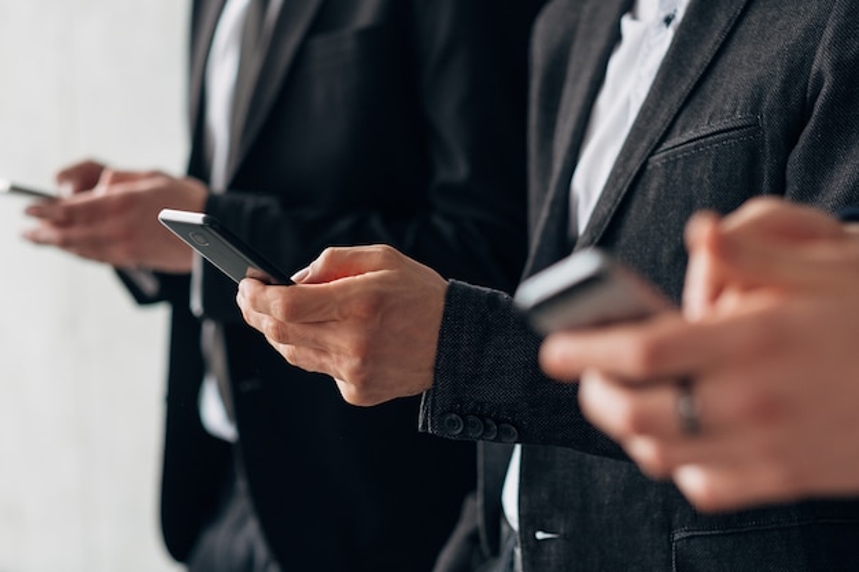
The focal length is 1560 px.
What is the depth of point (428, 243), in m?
2.063
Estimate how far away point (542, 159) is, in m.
1.946
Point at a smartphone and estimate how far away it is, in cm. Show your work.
Position in the image: (586, 294)
Endpoints: (513, 298), (664, 295)
Size in the image = sqrt((664 - 513)^2 + (298 - 295)^2) = 151 px
True size: about 10.1 cm
Distance from the camera = focal length * true size / size in the image = 1560 * 10.1 / 151 = 104.3 cm
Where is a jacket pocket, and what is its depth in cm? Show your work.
Position in the image: (710, 137)
Endpoints: (651, 155), (760, 122)
Size in the image = sqrt((760 - 651)^2 + (155 - 122)^2) = 114 px
True size: about 11.4 cm
Distance from the camera = focal length * true size / size in the image = 1560 * 11.4 / 114 = 156.0 cm
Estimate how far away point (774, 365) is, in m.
1.040
